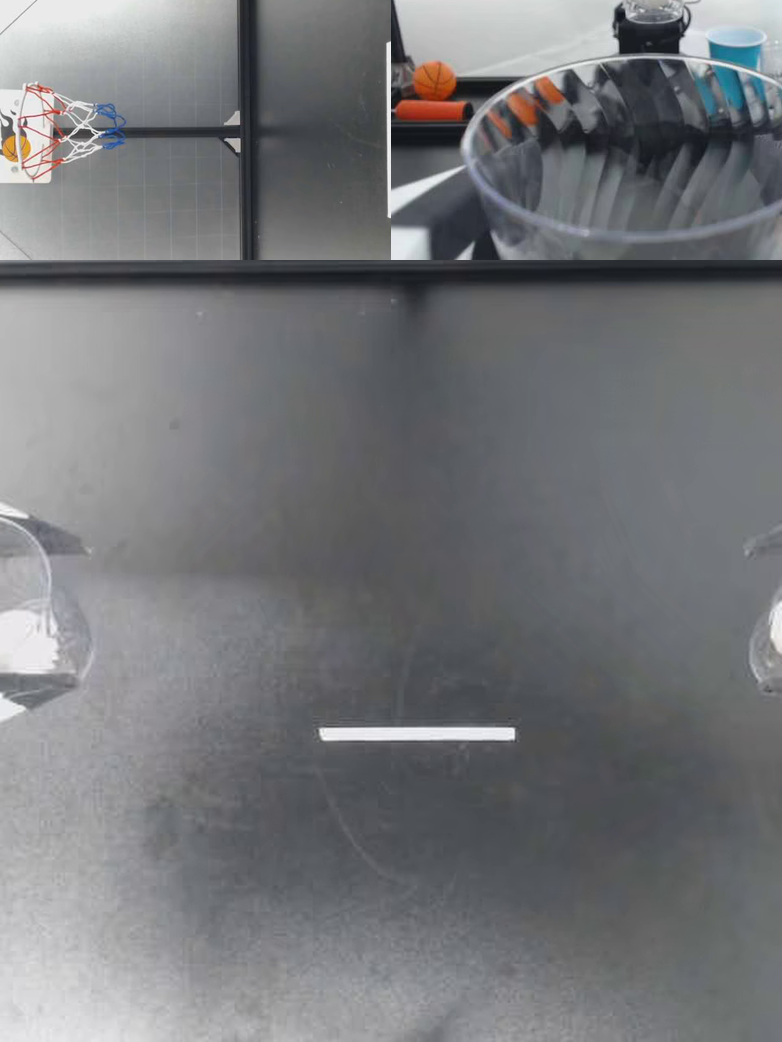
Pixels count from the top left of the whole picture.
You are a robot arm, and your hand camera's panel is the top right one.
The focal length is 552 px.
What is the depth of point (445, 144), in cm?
77.1
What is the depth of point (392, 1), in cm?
89.4
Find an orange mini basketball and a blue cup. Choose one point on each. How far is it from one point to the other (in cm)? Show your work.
Orange mini basketball: pixel (434, 79), depth: about 88.1 cm
Blue cup: pixel (735, 50), depth: about 82.3 cm
Gap in the image plane: about 47.5 cm
Depth gap = 88.1 - 82.3 = 5.8 cm
Total distance = sqrt(gap in the image plane^2 + depth gap^2) = sqrt(47.5^2 + 5.8^2) = 47.9 cm
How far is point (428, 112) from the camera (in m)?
0.819
